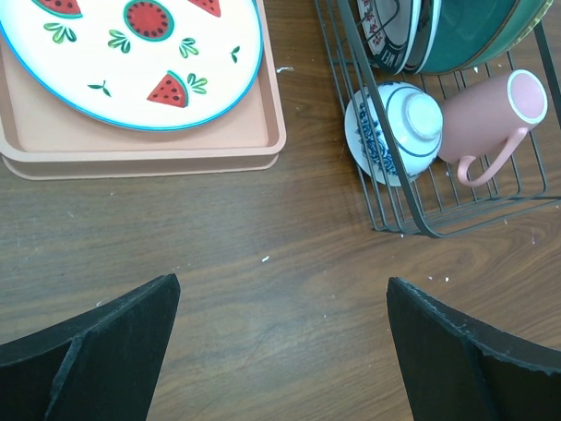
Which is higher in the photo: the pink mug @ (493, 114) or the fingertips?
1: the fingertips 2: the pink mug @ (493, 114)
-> 2
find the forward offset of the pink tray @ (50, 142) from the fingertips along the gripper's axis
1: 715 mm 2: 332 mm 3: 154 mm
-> 3
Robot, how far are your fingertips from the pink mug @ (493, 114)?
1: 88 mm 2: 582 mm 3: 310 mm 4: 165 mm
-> 3
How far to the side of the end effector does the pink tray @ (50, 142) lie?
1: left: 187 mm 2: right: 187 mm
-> 1
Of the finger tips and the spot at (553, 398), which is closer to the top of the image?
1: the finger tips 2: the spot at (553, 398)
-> 1
